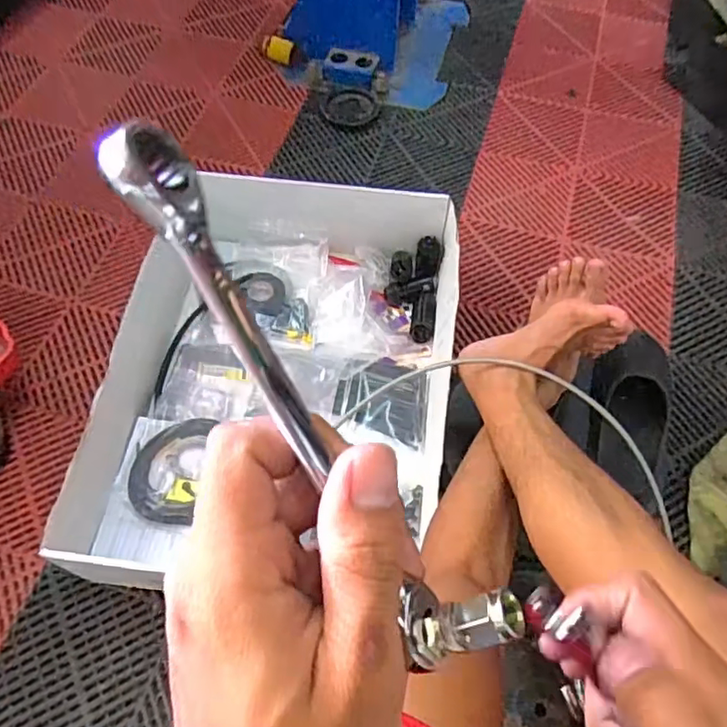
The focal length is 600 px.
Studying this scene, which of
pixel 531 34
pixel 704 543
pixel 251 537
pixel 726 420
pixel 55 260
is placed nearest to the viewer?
pixel 251 537

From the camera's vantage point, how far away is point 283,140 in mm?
1262

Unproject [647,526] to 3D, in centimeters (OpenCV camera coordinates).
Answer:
(25.9, 14.9, 55.2)

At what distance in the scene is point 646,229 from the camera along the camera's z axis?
1.152m

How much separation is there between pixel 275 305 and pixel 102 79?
77.2 cm

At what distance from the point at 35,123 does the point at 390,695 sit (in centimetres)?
141.2

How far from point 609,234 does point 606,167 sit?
18.6 cm

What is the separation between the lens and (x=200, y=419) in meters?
0.870

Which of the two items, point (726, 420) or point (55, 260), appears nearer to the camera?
point (726, 420)

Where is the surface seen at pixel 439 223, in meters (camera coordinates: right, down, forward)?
(0.133, -0.243, 1.051)

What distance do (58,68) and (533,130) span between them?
3.454 feet

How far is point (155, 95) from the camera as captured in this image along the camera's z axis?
1.311 meters

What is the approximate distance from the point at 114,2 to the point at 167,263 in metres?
0.883

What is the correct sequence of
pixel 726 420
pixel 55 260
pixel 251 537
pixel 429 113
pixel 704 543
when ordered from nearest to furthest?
pixel 251 537, pixel 704 543, pixel 726 420, pixel 55 260, pixel 429 113

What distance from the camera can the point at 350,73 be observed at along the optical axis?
1354 millimetres

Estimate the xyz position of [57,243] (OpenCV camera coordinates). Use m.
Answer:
(-0.567, -0.222, 1.120)

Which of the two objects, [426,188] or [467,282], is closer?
[467,282]

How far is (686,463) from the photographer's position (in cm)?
89.5

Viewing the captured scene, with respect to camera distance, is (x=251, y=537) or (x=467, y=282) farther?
(x=467, y=282)

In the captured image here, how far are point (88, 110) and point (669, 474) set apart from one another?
1.290 m

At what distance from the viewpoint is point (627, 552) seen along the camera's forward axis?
0.530 m

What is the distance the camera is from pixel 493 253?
110.5 centimetres

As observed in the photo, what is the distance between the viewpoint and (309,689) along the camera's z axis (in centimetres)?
13.9
